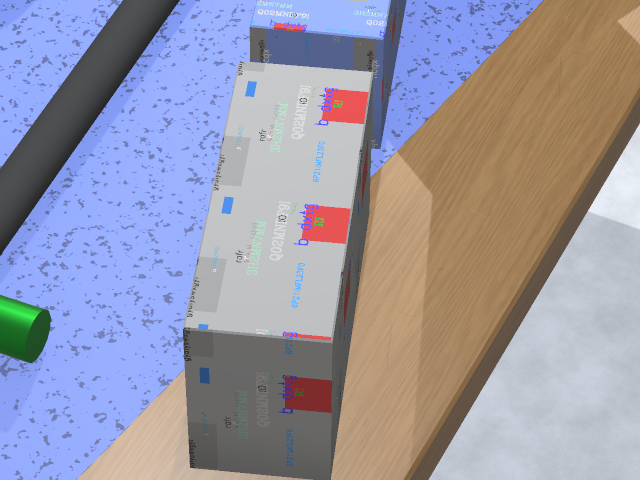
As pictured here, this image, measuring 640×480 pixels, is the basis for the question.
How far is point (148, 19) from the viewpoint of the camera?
51.58 inches

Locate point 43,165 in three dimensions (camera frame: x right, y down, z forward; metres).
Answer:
(-0.138, -0.037, 1.233)

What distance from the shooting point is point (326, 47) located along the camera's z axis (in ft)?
4.022

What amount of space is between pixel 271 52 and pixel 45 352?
7.52 inches

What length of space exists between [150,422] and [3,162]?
19.1cm

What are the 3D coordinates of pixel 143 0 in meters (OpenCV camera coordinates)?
(-0.094, -0.128, 1.314)

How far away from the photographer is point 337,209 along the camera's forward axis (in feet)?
3.632

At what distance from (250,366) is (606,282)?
39.58 inches

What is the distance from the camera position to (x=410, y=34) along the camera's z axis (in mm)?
1334

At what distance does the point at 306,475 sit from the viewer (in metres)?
1.120

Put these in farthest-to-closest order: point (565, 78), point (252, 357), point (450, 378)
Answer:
point (565, 78), point (450, 378), point (252, 357)

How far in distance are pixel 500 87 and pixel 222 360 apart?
305 millimetres

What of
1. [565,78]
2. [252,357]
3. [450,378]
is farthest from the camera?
[565,78]

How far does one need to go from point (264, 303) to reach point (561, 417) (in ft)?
2.966

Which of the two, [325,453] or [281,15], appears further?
[281,15]

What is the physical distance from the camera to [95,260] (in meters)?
1.217

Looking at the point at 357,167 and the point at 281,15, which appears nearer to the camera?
the point at 357,167

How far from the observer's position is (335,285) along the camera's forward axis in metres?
1.075

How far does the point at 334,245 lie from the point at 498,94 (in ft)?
0.793

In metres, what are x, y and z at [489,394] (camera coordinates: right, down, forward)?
(0.134, 0.123, 1.954)

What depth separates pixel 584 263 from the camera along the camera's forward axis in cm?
205.4

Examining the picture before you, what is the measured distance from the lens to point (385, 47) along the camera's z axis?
1233mm

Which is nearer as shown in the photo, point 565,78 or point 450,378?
point 450,378
